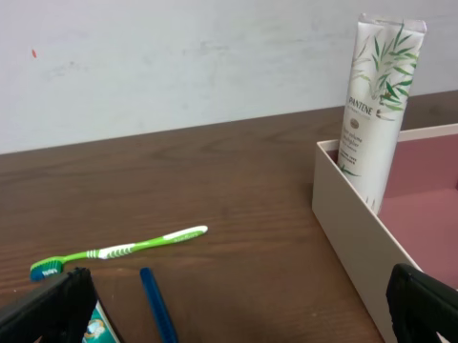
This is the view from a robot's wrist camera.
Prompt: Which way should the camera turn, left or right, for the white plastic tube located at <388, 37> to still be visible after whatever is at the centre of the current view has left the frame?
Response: right

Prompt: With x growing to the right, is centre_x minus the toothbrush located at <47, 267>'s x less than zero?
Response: no

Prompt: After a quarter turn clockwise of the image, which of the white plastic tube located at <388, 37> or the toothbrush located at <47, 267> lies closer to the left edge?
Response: the toothbrush

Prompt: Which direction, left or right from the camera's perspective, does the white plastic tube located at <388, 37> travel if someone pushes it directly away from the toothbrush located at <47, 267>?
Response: right

